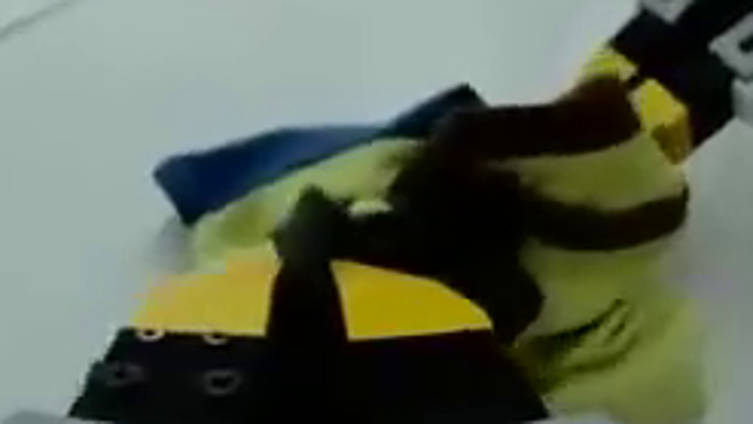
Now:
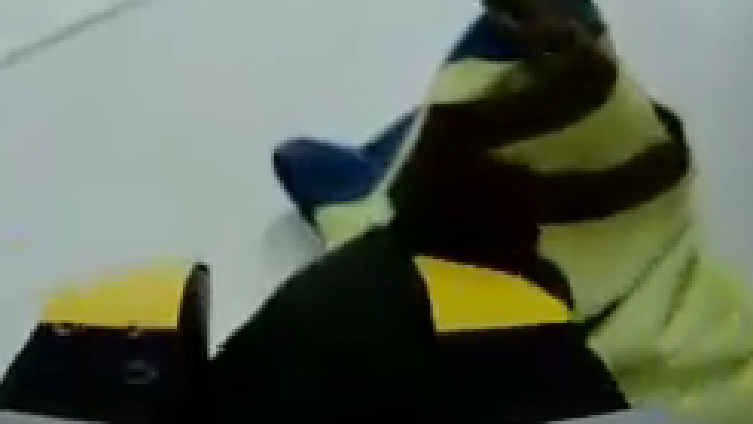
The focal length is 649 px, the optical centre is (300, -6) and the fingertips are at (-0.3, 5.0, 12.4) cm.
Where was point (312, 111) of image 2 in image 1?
[212, 117]
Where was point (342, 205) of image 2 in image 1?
[223, 213]
